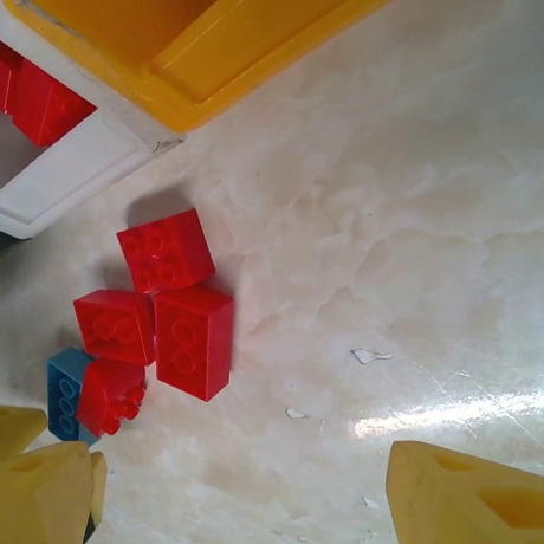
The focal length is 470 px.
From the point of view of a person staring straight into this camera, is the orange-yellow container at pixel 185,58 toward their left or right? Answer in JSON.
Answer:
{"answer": "right"}
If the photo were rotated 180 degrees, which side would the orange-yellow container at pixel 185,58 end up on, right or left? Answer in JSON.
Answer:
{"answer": "right"}
